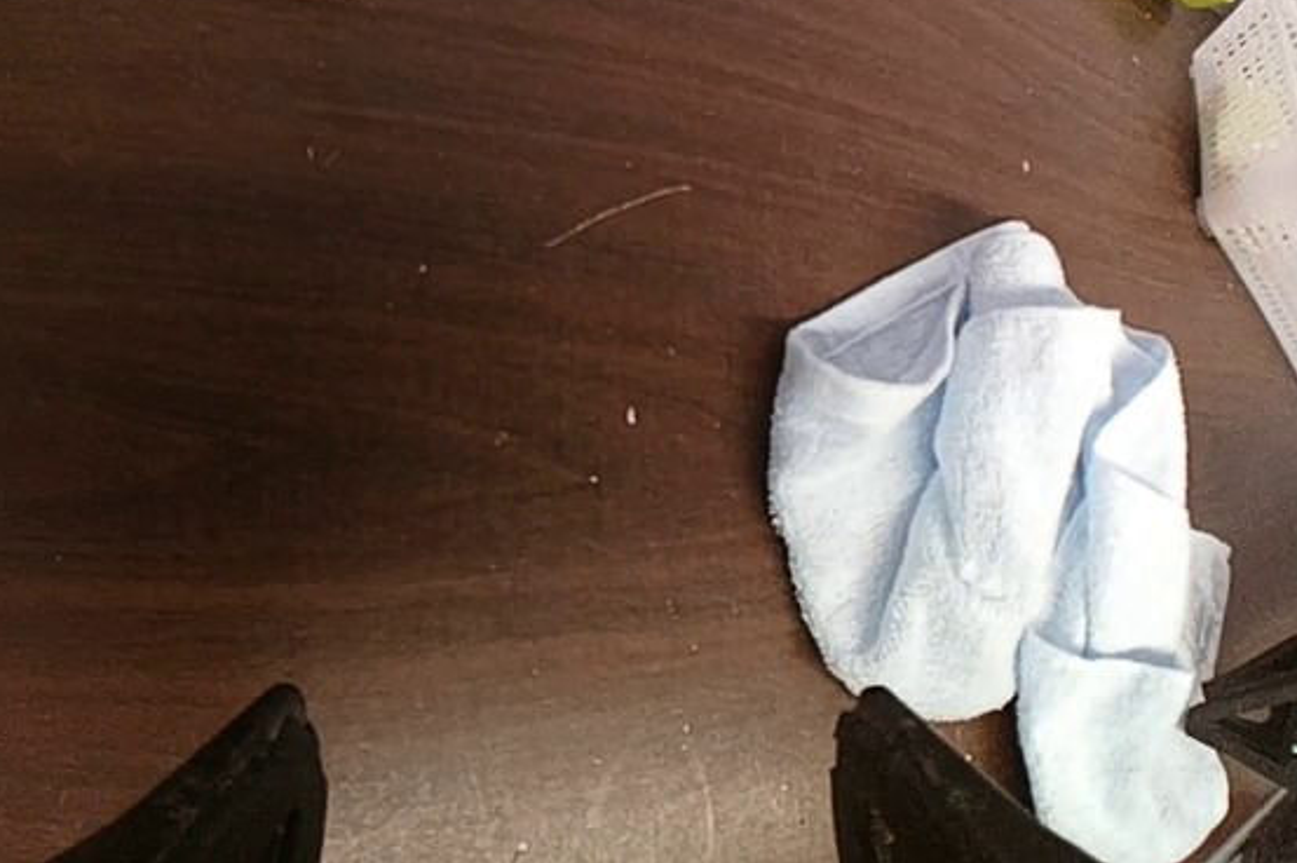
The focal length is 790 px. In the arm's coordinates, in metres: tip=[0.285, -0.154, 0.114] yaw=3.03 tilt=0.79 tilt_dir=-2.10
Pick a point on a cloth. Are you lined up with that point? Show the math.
Cloth: pixel (981, 437)
Spot straight below the gripper: (420, 643)
Error right in the picture ~ 0.169 m
Error up in the picture ~ 0.055 m
Picture right, in the arm's axes = (cos(yaw), sin(yaw)) = (cos(3.03), sin(3.03)) = (-0.994, 0.111)
Picture up, in the arm's axes = (-sin(yaw), cos(yaw)) = (-0.111, -0.994)
Move = error right * picture right + error up * picture up = 0.169 * (-0.994, 0.111) + 0.055 * (-0.111, -0.994) = (-0.174, -0.036) m
Goal = tip + move = (0.285, -0.154) + (-0.174, -0.036) = (0.111, -0.190) m
Distance to move = sqrt((-0.174)**2 + (-0.036)**2) = 0.178 m
Lined up (within 0.02 m)? 0.178 >= 0.02, so no
